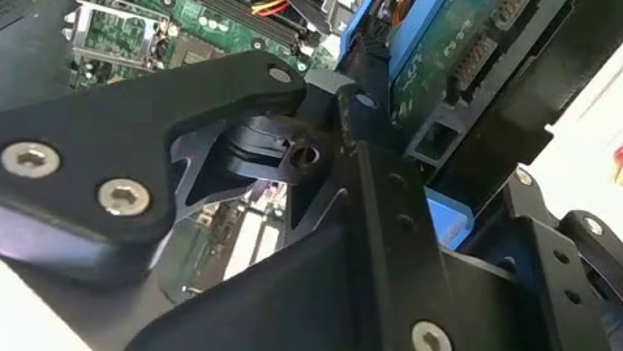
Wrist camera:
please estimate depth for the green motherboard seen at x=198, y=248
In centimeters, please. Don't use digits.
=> Forty-six centimetres.
